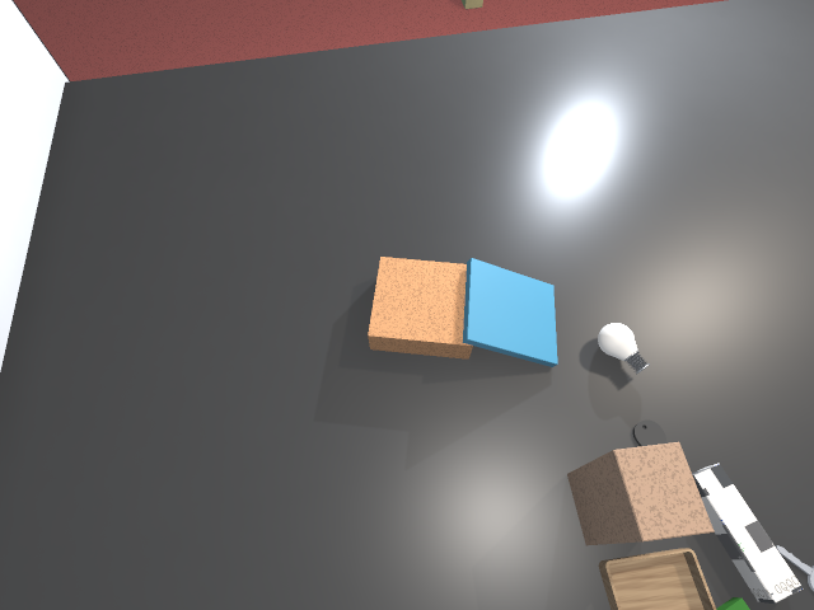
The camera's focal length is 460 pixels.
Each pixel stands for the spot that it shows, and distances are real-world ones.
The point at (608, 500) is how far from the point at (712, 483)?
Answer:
12.7 centimeters
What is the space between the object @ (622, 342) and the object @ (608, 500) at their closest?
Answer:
9.0 centimeters
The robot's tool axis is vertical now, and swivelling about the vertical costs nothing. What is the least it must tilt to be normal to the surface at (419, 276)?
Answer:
0°
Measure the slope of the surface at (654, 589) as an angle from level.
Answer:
0°
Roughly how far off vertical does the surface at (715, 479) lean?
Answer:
90°
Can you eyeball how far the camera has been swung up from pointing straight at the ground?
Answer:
29°
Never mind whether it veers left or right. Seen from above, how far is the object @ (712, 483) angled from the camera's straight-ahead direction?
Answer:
21°
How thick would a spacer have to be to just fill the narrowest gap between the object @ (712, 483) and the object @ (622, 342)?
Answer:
9.6 centimeters
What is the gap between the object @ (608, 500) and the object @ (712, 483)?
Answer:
5.3 centimeters
